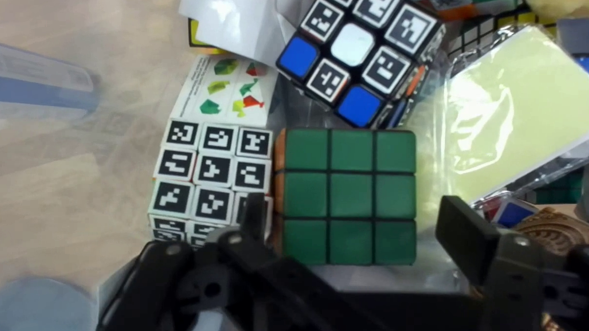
- measured depth of the surface at (378, 209): 14.3cm
- depth order the surface at (567, 203) vs the surface at (321, 25) - farther: the surface at (567, 203)
- the surface at (223, 223) range from camera: 16.1cm
- measured depth of the surface at (566, 75): 17.3cm
- the surface at (387, 119) camera distance: 16.7cm
- spatial distance the surface at (321, 25) to the surface at (223, 223): 9.9cm
- distance between the surface at (435, 282) and the surface at (378, 209): 5.0cm
